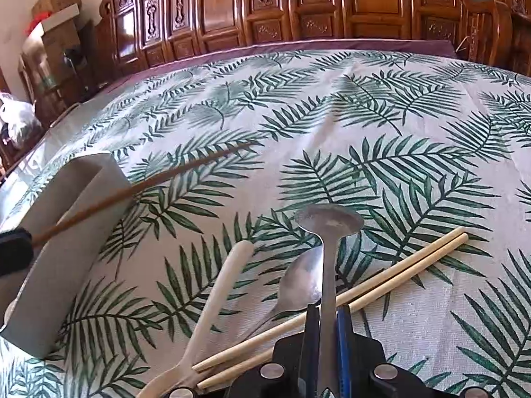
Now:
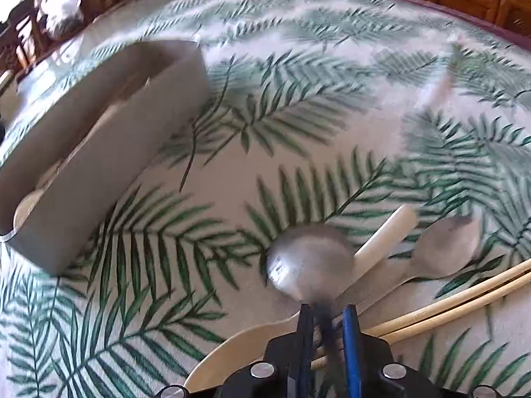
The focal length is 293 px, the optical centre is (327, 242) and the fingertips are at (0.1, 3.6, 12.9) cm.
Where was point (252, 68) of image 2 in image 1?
[164, 161]
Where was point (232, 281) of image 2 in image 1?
[151, 342]
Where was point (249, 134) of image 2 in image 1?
[159, 223]
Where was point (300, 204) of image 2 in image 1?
[194, 274]
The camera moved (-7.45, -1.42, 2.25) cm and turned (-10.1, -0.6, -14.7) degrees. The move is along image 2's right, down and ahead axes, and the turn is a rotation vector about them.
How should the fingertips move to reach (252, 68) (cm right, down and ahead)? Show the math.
Same point in image 1: (164, 161)
Lens distortion: too large to triangulate
Depth by eye ≈ 24.2 cm
Right of the camera ≈ -7.4 cm
Down from the camera ≈ -17.1 cm
From the fingertips = (right, down, depth) − fingertips = (-7.4, -17.1, 24.2) − (0.1, 3.6, 12.9) = (-7.5, -20.7, 11.3) cm
Between the fingers? no
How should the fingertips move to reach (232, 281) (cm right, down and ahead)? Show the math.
Same point in image 1: (151, 342)
Lens distortion: too large to triangulate
Depth by eye ≈ 14.4 cm
Right of the camera ≈ -4.9 cm
Down from the camera ≈ 2.0 cm
From the fingertips = (right, down, depth) − fingertips = (-4.9, 2.0, 14.4) − (0.1, 3.6, 12.9) = (-5.0, -1.6, 1.5) cm
Between the fingers? no
